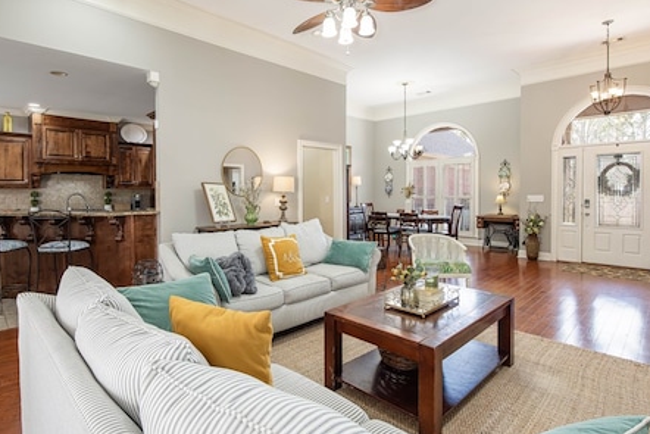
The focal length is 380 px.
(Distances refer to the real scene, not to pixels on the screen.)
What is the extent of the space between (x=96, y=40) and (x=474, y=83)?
6.78 m

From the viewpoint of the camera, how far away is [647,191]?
20.2 feet

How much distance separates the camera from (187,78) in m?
4.22

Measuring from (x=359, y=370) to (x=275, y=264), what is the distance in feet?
4.02

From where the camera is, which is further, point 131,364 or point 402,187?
point 402,187

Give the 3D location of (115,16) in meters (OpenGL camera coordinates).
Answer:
(-2.18, 2.08, -3.60)

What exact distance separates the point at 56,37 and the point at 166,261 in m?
2.38

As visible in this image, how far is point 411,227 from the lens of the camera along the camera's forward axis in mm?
7720

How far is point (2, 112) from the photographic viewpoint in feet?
19.5

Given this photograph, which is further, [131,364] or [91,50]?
[91,50]

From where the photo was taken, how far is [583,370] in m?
2.88

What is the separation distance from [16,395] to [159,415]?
2.41 meters

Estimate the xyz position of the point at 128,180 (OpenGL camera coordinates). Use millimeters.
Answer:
(-3877, 735, -7034)

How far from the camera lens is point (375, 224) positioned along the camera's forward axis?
7.52 metres

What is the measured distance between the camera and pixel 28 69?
3.98m

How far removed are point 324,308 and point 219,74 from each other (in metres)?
3.12

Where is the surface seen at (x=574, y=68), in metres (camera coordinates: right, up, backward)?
(4.05, 2.46, -6.37)

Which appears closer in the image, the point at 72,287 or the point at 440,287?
the point at 72,287

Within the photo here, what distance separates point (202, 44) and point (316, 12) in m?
1.44

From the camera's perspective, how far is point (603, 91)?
17.9 ft

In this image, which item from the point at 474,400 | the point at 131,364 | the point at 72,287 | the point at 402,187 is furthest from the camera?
the point at 402,187

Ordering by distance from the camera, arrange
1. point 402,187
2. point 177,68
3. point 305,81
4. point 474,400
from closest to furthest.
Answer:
point 474,400 → point 177,68 → point 305,81 → point 402,187

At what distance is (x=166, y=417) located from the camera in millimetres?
730
